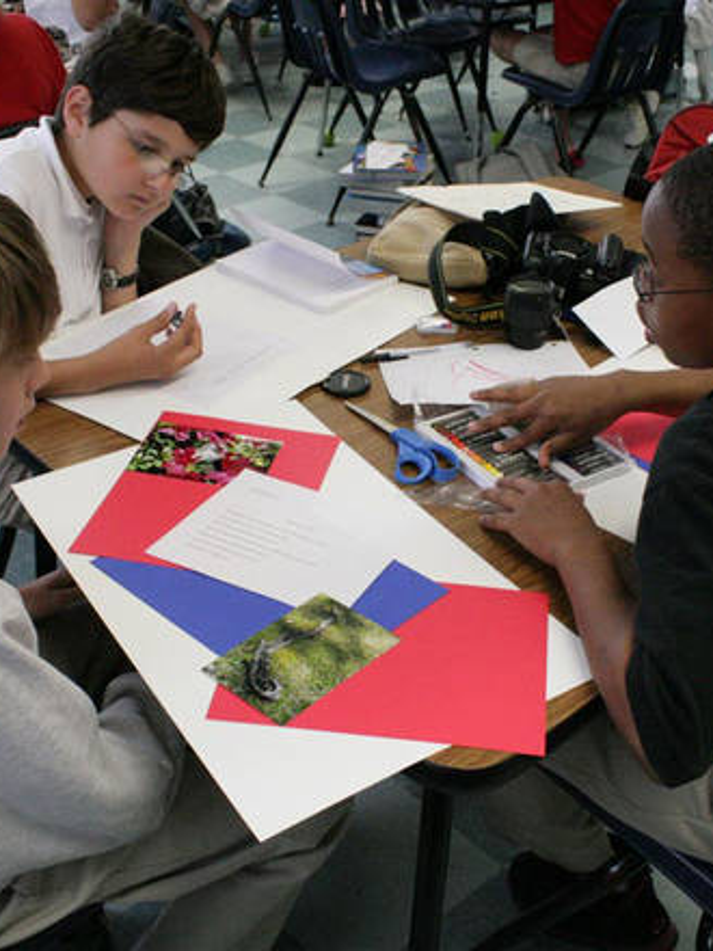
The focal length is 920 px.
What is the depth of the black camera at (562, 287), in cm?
152.5
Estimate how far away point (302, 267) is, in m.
1.603
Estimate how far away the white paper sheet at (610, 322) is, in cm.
147.4
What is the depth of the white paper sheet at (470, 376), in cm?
135.9
